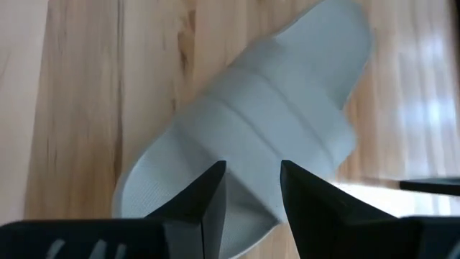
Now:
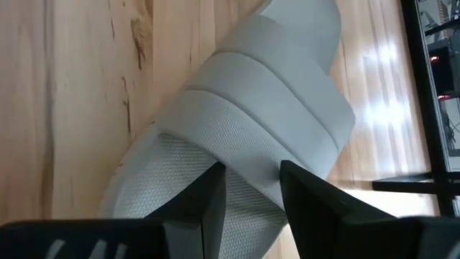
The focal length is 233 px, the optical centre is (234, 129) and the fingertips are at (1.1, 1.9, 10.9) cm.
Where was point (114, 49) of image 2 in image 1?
[164, 59]
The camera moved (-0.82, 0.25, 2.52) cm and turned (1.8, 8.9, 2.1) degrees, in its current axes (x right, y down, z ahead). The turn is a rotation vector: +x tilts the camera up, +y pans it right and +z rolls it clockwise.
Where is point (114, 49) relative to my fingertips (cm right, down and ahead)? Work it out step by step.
Same point in image 1: (164, 59)
Lens distortion: small
With the camera's turn undone = (164, 59) rotated by (-1.8, -8.9, -2.1) degrees = (121, 66)
Parallax in y = 66 - 49 = 17 px
Pixels from centre = 66 - 129 = -63 px
Depth = (focal length * move down - pixels from centre * move ahead) / parallax = (233 * 0.25 - (-63) * 2.52) / 17 = (58.25 - (-158.76)) / 17 = 217.01 / 17 = 12.8 cm
Right of the camera ~ -6.7 cm
Down from the camera ~ -4.5 cm
Offset = (right, down, depth) - fingertips = (-6.7, -4.5, 12.8) - (1.1, 1.9, 10.9) = (-7.8, -6.4, 1.9) cm
If I closed now, would that point be between the fingertips? no
